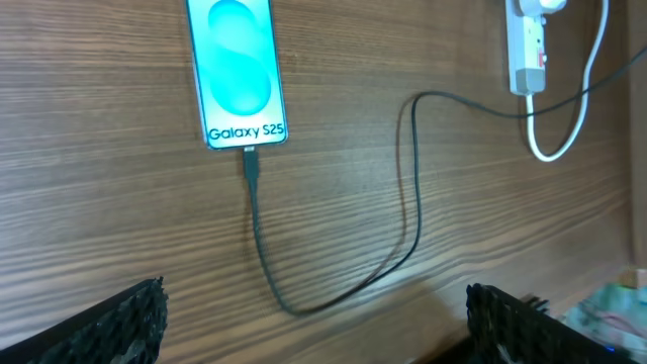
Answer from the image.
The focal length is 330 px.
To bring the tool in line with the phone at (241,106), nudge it left.
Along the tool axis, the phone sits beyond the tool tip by 198 mm.
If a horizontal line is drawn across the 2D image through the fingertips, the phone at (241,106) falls above it.
